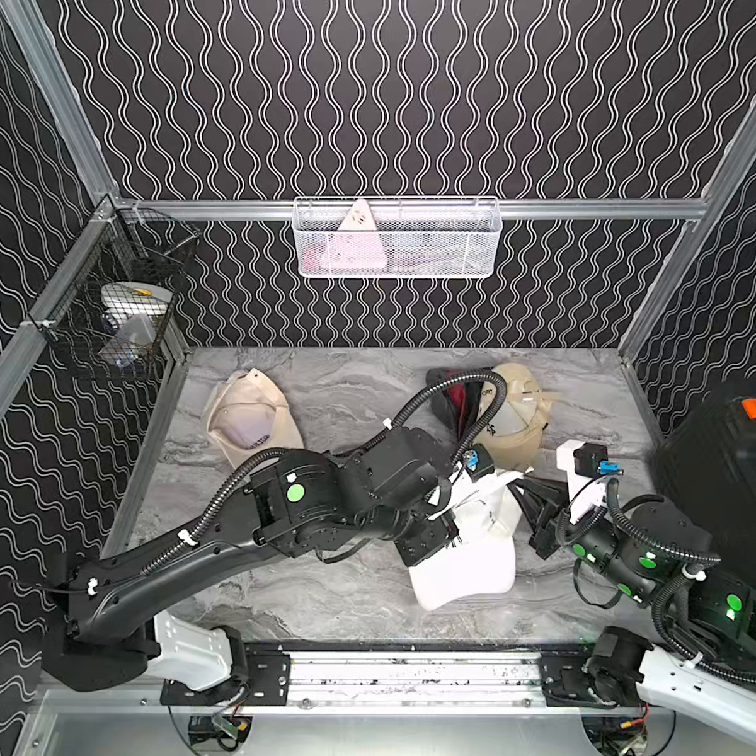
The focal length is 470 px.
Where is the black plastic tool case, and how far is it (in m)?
(738, 475), 0.756 m
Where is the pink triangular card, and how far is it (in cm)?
(349, 251), 89.4 cm
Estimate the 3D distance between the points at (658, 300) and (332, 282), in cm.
77.1
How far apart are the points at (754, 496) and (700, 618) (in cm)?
37.1
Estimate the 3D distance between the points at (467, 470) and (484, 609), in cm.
45.7
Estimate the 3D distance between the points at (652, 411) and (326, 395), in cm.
80.9
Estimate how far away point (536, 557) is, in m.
0.894
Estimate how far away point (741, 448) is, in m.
0.757
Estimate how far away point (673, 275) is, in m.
1.060
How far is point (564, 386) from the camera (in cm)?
117.3
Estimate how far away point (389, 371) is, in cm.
119.6
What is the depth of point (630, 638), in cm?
67.5
